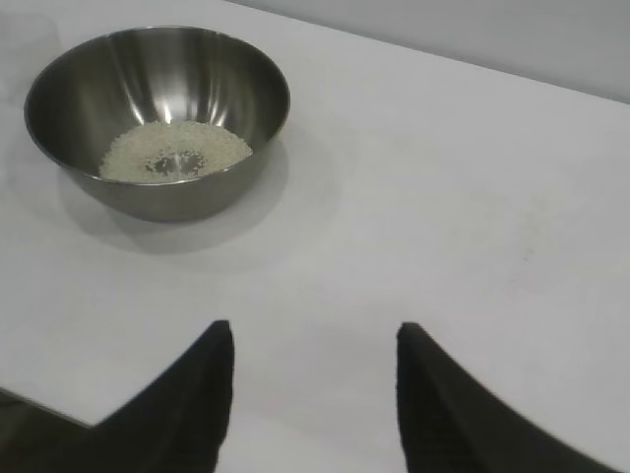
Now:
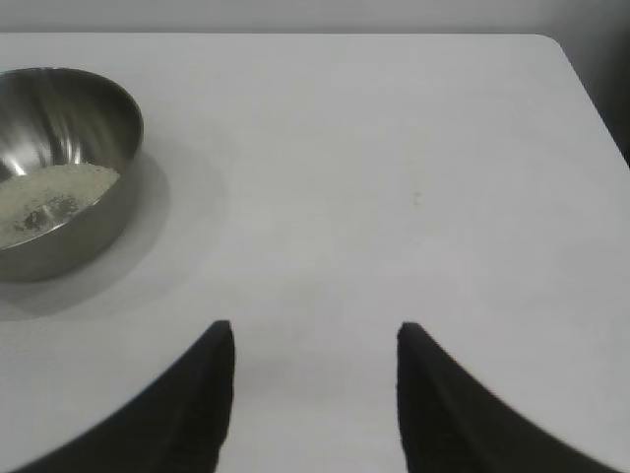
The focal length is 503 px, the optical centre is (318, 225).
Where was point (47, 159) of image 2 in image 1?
[193, 114]
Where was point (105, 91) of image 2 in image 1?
[265, 70]
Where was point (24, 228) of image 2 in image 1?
[153, 170]
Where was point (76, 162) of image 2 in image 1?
[217, 125]
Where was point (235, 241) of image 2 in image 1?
[333, 246]
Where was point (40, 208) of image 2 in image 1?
[172, 156]
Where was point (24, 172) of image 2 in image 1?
[169, 120]
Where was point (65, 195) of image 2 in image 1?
[196, 151]
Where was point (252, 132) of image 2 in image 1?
[379, 147]
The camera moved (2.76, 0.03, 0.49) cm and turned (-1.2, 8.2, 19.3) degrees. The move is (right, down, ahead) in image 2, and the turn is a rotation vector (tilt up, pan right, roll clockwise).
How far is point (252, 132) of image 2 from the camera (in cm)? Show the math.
In image 1: (379, 147)
Lens distortion: small
Without the rotation = (379, 147) rotated by (1.2, -8.2, -19.3) degrees = (277, 133)
Disparity in x = 277 - 252 = 25 px
Pixels from centre = 277 - 318 = -41 px
Depth = (focal length * move right - pixels from centre * move ahead) / disparity = (503 * 2.76 - (-41) * 0.49) / 25 = (1388.28 - (-20.09)) / 25 = 1408.37 / 25 = 56.3 cm
